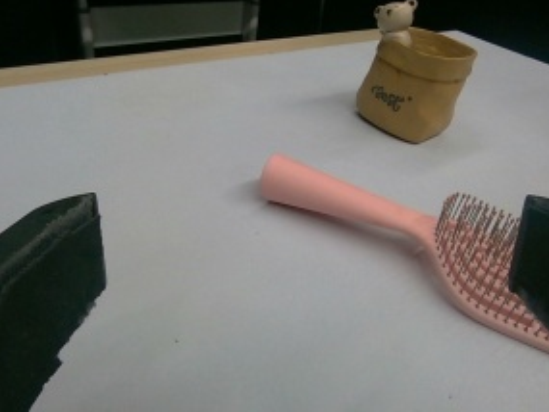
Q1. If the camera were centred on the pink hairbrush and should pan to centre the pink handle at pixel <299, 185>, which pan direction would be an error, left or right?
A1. right

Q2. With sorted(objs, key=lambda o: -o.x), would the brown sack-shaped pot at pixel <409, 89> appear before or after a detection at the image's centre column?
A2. before

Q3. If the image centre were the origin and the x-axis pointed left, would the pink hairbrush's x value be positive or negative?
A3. negative

